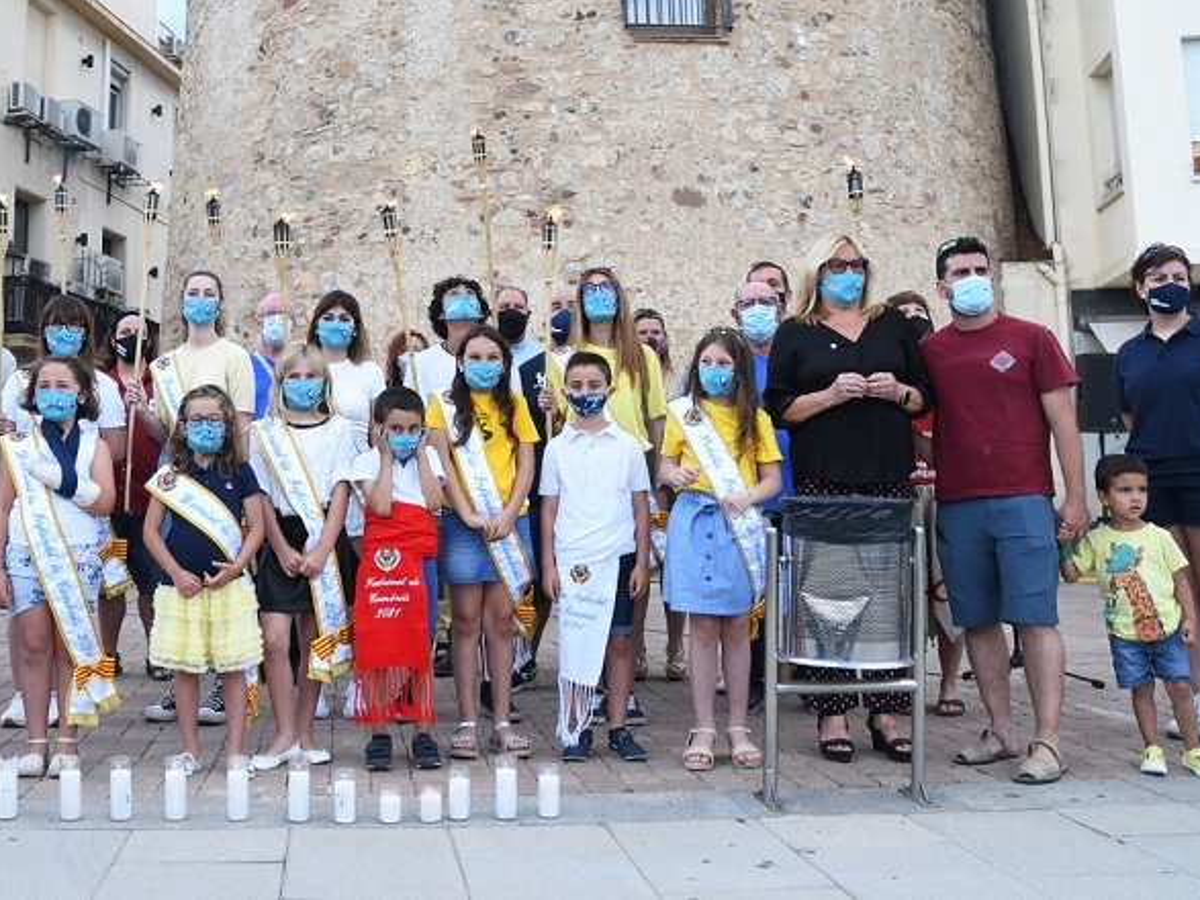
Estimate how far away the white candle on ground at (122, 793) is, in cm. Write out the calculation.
Endpoints: (121, 757), (120, 822)
True size: about 21.6 cm
Size in pixels = sqrt((121 - 120)^2 + (822 - 757)^2) = 65 px
Focal length: about 1320 px
Distance from the camera = focal length * true size / size in pixels = 1320 * 21.6 / 65 = 438.6 cm
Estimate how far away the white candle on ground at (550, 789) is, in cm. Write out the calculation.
Endpoints: (549, 765), (548, 819)
True size: about 18.1 cm
Size in pixels = sqrt((549 - 548)^2 + (819 - 765)^2) = 54 px
Distance from the camera = focal length * true size / size in pixels = 1320 * 18.1 / 54 = 442.4 cm
